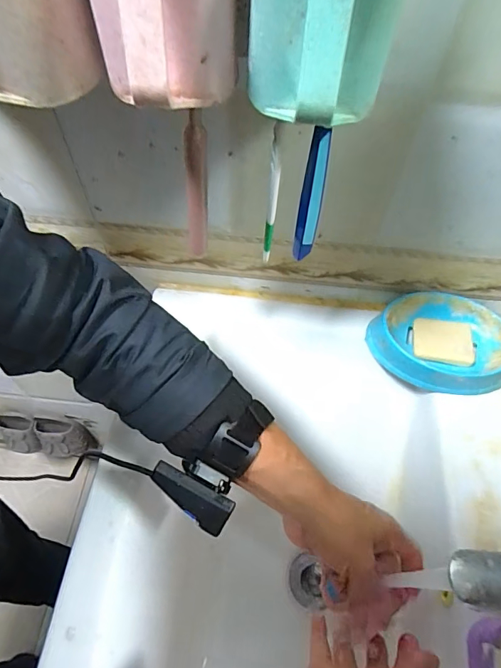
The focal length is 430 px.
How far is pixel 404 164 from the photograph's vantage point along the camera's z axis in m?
0.384

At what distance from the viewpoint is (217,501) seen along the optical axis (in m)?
0.328

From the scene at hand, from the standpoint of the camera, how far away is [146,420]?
325 millimetres

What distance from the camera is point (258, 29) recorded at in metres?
0.213

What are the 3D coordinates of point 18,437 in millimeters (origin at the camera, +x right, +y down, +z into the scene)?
(-555, 250, 1024)

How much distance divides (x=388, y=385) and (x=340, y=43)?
1.313 ft

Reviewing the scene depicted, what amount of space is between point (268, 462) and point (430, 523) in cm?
25.8

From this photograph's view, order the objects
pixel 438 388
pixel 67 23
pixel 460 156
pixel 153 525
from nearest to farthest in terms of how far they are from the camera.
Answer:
pixel 67 23
pixel 460 156
pixel 153 525
pixel 438 388

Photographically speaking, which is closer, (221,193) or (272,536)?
(221,193)

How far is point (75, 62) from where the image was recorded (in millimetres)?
235

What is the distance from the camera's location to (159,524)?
0.426 metres

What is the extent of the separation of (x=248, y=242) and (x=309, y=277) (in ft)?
0.291

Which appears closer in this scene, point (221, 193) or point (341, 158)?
point (341, 158)

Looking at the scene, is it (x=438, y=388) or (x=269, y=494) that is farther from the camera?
(x=438, y=388)

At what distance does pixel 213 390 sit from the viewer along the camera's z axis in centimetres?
32.0

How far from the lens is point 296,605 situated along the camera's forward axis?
486mm

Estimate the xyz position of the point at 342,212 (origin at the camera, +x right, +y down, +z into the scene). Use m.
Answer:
(0.092, -0.119, 0.434)

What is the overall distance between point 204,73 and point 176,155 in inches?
6.66

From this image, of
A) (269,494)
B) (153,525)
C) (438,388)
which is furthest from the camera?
(438,388)

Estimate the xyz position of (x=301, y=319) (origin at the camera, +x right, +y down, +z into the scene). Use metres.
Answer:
(0.063, -0.016, 0.531)

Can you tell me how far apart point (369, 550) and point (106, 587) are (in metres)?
0.223

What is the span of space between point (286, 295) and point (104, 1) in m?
0.367

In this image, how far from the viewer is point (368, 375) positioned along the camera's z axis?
0.520 m
